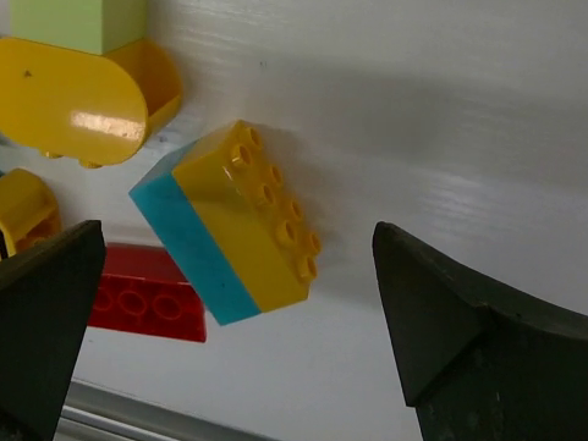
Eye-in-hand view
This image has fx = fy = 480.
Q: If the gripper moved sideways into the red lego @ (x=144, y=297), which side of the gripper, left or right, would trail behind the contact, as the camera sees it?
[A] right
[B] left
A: A
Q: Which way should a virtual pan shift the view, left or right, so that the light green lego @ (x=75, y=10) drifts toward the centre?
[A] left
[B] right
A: A
